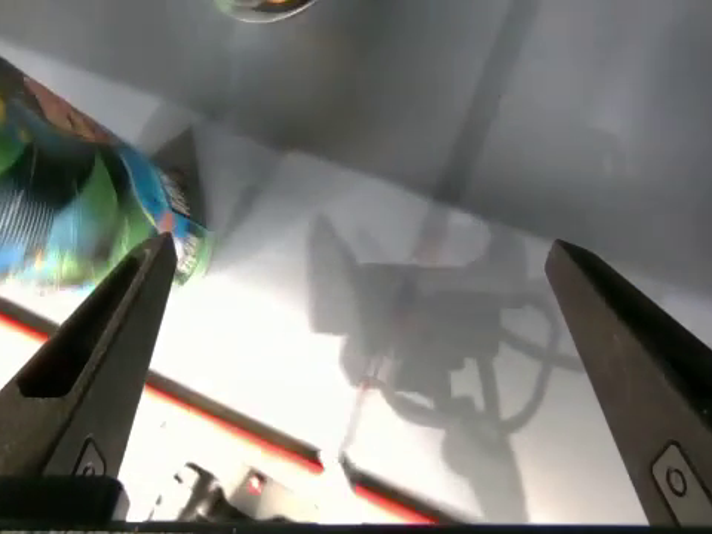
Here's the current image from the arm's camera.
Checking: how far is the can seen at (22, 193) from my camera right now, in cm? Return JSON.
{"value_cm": 11.9}
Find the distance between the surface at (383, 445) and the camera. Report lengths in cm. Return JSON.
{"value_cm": 21.8}
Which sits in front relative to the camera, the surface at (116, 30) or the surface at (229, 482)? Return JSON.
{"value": "surface at (229, 482)"}
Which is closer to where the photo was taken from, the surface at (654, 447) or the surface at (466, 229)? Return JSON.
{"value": "surface at (654, 447)"}
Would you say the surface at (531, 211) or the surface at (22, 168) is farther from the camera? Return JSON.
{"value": "surface at (531, 211)"}
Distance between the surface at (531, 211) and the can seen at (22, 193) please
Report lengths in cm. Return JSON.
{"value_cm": 20.0}
